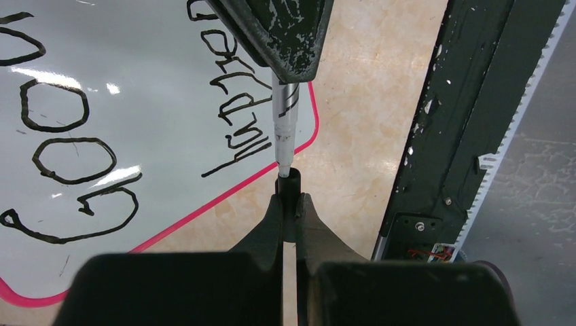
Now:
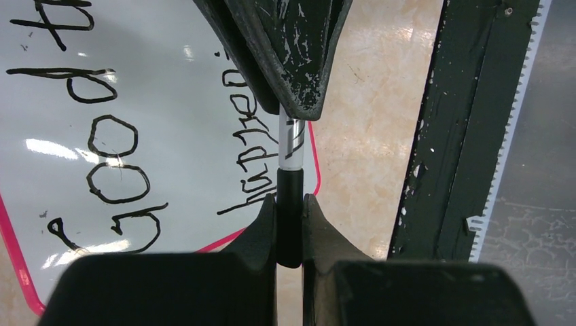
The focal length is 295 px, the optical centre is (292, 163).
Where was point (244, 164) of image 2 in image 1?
[227, 116]
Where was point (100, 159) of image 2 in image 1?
[44, 136]
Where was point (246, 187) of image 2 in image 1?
[233, 143]
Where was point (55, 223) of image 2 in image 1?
[8, 216]
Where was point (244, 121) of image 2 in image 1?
[222, 65]
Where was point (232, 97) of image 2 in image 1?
[204, 34]
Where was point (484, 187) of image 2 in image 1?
[504, 122]
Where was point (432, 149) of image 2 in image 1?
[448, 81]
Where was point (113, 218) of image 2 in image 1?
[78, 199]
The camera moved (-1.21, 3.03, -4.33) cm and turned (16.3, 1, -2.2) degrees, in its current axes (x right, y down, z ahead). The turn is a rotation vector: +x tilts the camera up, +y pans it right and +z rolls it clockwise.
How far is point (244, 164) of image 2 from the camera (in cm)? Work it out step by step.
Match in image 1: (227, 116)
Lens distortion: small
Without the rotation = (227, 116) rotated by (-16.3, -1, 2.2) degrees = (222, 198)
Shift in y = 198 − 164 = 34 px
Pixels from centre = 198 − 163 = 35 px
Depth = (focal length × move down − pixels from centre × move ahead) / shift = (295 × 3.03 − 35 × (-4.33)) / 34 = (893.85 − (-151.55)) / 34 = 1045.4 / 34 = 30.7 cm
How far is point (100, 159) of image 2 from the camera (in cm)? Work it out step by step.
Match in image 1: (44, 136)
Lens distortion: small
Without the rotation = (44, 136) rotated by (-16.3, -1, 2.2) degrees = (32, 211)
Shift in x = 32 − 100 = -68 px
Pixels from centre = 32 − 292 = -260 px
Depth = (focal length × move right − pixels from centre × move ahead) / shift = (295 × (-1.21) − (-260) × (-4.33)) / (-68) = (-356.95 − 1125.8) / (-68) = -1482.75 / (-68) = 21.8 cm
